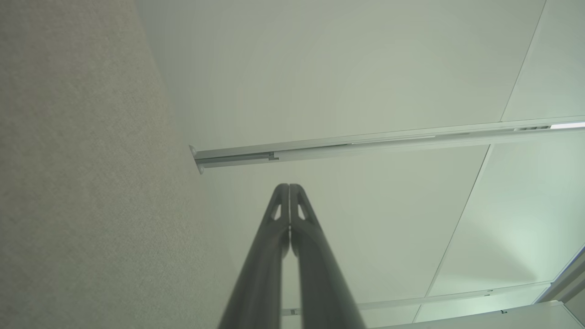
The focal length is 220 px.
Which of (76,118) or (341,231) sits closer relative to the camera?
(76,118)

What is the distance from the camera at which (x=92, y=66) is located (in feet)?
0.621

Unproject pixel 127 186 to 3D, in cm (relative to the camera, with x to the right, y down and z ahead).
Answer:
(-15.8, 2.6, 21.5)

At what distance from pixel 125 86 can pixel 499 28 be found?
0.787 meters

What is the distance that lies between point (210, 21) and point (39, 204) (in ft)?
1.723

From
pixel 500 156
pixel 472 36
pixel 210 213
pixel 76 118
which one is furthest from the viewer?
pixel 500 156

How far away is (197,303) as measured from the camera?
1.081 ft

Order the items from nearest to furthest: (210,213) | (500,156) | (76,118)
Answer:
1. (76,118)
2. (210,213)
3. (500,156)

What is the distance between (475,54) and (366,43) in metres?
0.289

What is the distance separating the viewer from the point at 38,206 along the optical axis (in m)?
0.134

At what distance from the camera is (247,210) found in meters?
0.859

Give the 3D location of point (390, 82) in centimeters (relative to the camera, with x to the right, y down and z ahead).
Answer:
(26.2, -20.4, 59.6)

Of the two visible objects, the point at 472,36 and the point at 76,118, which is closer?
the point at 76,118

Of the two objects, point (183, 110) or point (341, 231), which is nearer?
point (183, 110)

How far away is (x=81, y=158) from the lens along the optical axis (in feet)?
0.555

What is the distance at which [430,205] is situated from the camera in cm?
80.8

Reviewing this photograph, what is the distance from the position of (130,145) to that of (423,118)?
0.697m

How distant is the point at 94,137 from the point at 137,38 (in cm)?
15.1

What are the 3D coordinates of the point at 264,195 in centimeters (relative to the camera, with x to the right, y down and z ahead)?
(-9.7, 13.1, 82.1)

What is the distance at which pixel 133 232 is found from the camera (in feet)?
0.705

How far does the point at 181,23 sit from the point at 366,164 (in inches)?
24.91

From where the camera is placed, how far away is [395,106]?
63.0 centimetres

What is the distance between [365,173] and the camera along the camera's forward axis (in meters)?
0.740
